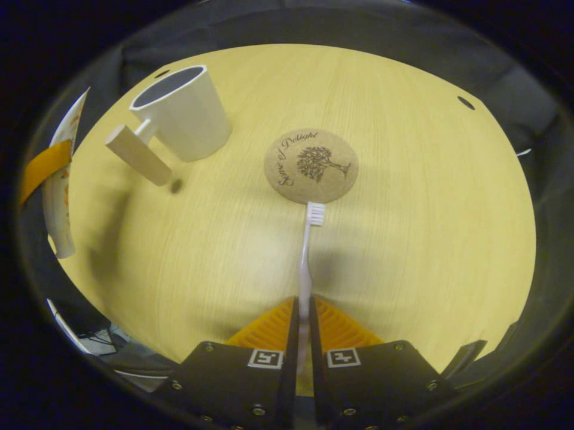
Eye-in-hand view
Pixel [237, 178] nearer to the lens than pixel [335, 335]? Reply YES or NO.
NO
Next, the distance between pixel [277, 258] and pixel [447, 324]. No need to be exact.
189 millimeters
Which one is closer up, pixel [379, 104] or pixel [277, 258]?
Pixel [277, 258]
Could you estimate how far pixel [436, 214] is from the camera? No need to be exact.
141 millimeters
